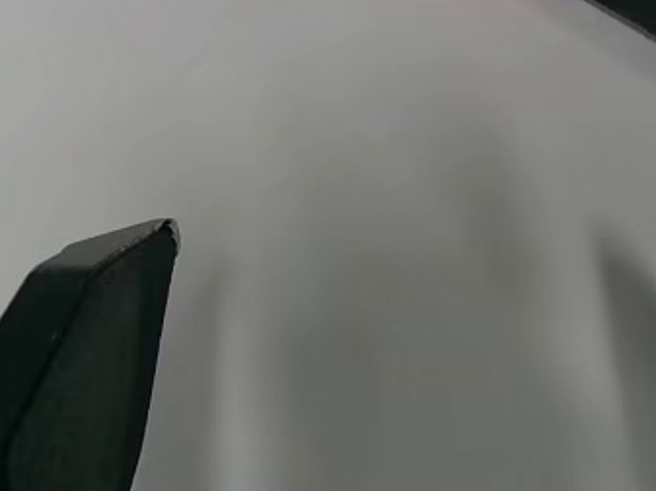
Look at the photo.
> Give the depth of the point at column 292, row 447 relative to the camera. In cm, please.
About 12.6 centimeters.
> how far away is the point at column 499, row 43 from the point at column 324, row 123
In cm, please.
About 3.8 centimeters apart.
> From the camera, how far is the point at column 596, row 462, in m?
It's about 0.120 meters away.
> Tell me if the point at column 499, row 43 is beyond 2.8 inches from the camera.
Yes
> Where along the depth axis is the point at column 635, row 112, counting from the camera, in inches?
Its depth is about 5.5 inches.
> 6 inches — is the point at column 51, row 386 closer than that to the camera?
Yes
